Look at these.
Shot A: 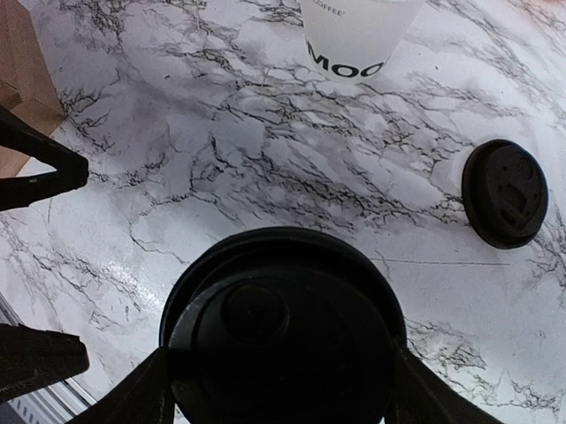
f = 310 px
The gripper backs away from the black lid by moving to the left.
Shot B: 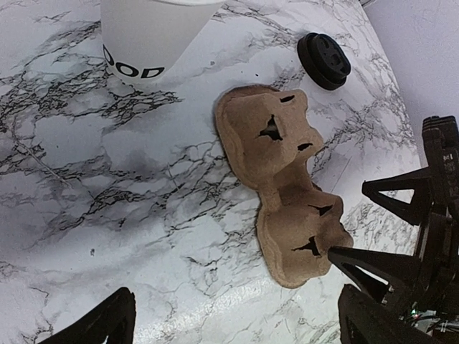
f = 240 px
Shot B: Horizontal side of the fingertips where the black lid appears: right
